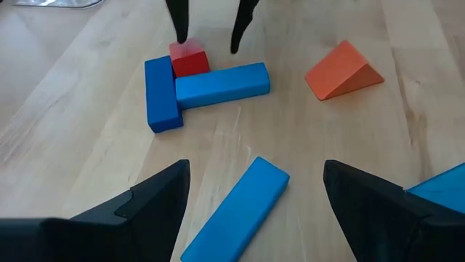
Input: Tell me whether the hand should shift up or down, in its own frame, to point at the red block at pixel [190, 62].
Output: Up.
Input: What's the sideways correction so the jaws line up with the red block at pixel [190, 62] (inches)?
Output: 1.9 in left.
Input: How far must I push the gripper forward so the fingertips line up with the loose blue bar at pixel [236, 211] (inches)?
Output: About 0.7 in.
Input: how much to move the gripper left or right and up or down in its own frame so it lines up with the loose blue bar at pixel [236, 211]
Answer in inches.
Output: 0.3 in left, 1.3 in down.
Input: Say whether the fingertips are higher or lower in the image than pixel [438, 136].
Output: Lower.
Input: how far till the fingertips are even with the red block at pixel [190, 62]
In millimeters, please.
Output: About 110 mm.
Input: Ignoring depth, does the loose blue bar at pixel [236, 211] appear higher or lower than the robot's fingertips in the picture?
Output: Lower.
